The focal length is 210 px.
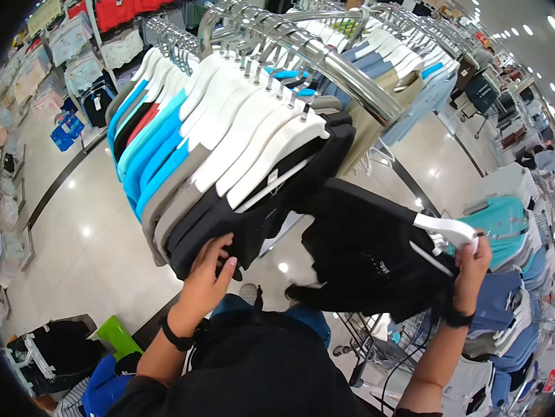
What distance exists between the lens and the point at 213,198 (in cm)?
27.2

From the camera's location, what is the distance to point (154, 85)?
15.41 inches

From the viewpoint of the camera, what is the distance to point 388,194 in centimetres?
173.2

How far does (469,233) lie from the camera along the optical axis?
0.213 m

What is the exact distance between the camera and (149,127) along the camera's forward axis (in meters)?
0.276

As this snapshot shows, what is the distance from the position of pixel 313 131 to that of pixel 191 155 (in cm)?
16.9

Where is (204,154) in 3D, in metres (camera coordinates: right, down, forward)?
(-0.101, -0.074, 0.276)

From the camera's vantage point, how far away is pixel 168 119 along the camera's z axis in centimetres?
28.2

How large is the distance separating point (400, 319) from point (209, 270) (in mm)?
615

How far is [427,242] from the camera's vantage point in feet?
1.054

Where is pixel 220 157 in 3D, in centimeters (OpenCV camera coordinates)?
(-7.7, -6.8, 27.4)

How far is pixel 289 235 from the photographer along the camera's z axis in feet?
4.849

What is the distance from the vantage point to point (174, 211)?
0.272 meters

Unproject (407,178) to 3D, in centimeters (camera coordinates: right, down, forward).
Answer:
(125.9, -29.6, 178.6)
